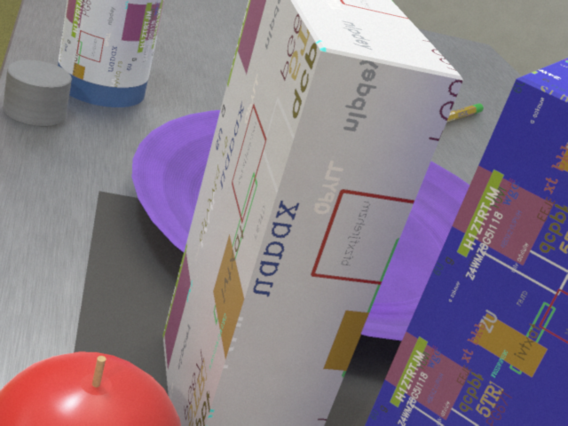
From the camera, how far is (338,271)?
24.5 cm

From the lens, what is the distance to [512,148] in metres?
0.197

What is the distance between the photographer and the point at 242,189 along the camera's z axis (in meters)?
0.265

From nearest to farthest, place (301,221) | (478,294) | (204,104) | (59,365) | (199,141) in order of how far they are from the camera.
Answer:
1. (478,294)
2. (301,221)
3. (59,365)
4. (199,141)
5. (204,104)

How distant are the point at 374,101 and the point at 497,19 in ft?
10.357

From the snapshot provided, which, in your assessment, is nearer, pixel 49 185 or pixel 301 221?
pixel 301 221

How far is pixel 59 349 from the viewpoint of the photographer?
0.345m

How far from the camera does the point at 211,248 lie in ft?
0.973

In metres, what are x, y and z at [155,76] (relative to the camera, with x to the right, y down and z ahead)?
(-0.097, -0.103, 0.625)

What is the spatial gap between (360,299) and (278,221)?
0.133 feet

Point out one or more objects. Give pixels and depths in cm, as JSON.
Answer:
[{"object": "cylinder", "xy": [36, 92], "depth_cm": 49.5}]

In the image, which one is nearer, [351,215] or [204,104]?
[351,215]

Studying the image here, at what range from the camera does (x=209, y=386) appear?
27.1 centimetres

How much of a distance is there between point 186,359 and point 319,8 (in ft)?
0.470

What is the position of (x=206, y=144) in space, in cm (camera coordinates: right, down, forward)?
(-4.8, -4.3, 51.5)

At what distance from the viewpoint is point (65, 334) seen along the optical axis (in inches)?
13.92

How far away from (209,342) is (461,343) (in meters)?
0.096

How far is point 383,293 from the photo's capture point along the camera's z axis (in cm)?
44.1
